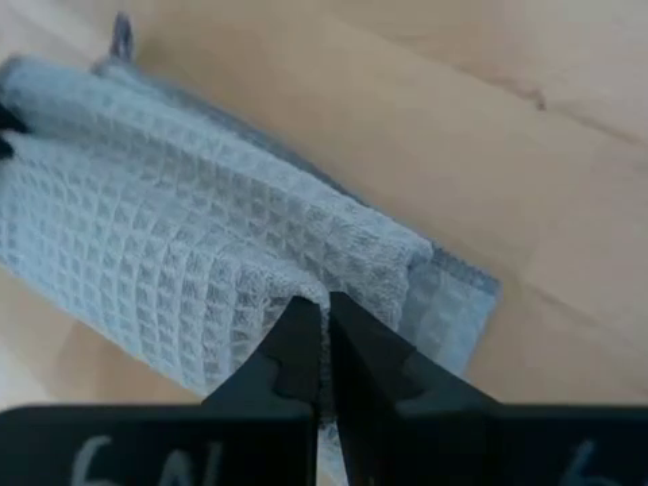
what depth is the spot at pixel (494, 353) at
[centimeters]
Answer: Close to 12.6 centimeters.
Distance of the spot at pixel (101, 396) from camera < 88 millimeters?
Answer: no
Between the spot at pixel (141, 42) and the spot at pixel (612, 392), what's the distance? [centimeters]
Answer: roughly 20.5 centimeters
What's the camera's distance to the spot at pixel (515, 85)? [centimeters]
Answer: Looks like 13.1 centimeters.
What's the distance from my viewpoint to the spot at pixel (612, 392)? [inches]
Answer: Maybe 4.6 inches.
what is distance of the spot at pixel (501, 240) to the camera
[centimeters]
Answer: 12.8 centimeters, roughly.
